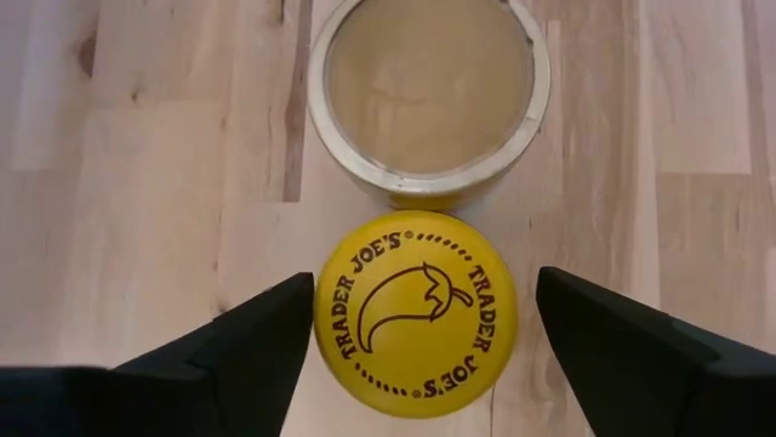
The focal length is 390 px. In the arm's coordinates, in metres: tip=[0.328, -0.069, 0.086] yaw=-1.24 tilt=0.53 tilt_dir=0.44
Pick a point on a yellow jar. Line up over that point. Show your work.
Yellow jar: at (415, 313)
Going straight down, the gripper lands at: (427, 290)
Offset right in the image ≈ -0.003 m
Offset up in the image ≈ -0.005 m
Image right, in the arm's axes = (cos(yaw), sin(yaw)) = (cos(-1.24), sin(-1.24)) = (0.325, -0.946)
Image up, in the arm's axes = (-sin(yaw), cos(yaw)) = (0.946, 0.325)
Move = offset right × image right + offset up × image up = -0.003 × (0.325, -0.946) + (-0.005) × (0.946, 0.325) = (-0.006, 0.001) m
New position = tip + move = (0.328, -0.069) + (-0.006, 0.001) = (0.322, -0.068) m
Length of the move = √((-0.006)² + 0.001²) = 0.006 m
Lined up already (within 0.02 m)? 0.006 < 0.02, so yes
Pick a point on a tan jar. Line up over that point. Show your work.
Tan jar: at (426, 95)
Going straight down, the gripper lands at: (427, 290)
Offset right in the image ≈ 0.000 m
Offset up in the image ≈ 0.046 m
Image right, in the arm's axes = (cos(yaw), sin(yaw)) = (cos(-1.24), sin(-1.24)) = (0.325, -0.946)
Image up, in the arm's axes = (-sin(yaw), cos(yaw)) = (0.946, 0.325)
Move = offset right × image right + offset up × image up = 0.000 × (0.325, -0.946) + 0.046 × (0.946, 0.325) = (0.044, 0.015) m
New position = tip + move = (0.328, -0.069) + (0.044, 0.015) = (0.372, -0.054) m
Length of the move = √(0.044² + 0.015²) = 0.046 m
Lined up already (within 0.02 m)? 0.046 ≥ 0.02, so no
